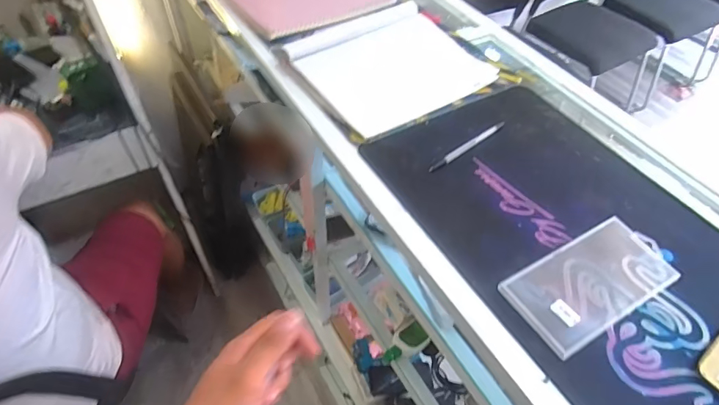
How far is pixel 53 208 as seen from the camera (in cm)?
156.6

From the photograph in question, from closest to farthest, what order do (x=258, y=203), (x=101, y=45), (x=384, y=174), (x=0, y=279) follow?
1. (x=384, y=174)
2. (x=0, y=279)
3. (x=101, y=45)
4. (x=258, y=203)

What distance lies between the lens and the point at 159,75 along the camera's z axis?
1.483 metres

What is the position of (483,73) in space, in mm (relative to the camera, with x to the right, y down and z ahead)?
(188, -193, 681)

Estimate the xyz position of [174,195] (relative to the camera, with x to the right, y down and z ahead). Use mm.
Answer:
(-522, -18, 1273)

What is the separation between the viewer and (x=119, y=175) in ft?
3.579

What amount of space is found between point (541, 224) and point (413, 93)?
280 millimetres

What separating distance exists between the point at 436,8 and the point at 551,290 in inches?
24.23

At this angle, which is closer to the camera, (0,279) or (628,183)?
(628,183)

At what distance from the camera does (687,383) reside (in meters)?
0.386

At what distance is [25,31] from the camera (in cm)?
121.1

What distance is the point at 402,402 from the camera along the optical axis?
1.085 meters

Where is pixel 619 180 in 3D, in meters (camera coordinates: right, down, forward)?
(0.322, -0.026, 0.550)

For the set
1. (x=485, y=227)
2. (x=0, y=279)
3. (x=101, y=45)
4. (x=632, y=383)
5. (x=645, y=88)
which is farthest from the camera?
(x=645, y=88)

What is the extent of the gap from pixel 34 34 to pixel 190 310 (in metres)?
0.947

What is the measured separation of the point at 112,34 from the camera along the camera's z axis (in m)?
1.357

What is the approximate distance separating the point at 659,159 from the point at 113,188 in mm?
1750

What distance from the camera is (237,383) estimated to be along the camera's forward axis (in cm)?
31.5

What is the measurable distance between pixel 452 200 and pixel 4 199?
28.84 inches

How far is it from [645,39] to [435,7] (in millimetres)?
1808

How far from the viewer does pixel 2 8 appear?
1.155 m

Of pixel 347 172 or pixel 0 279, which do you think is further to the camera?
pixel 0 279

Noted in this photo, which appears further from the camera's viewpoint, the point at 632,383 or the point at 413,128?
the point at 413,128
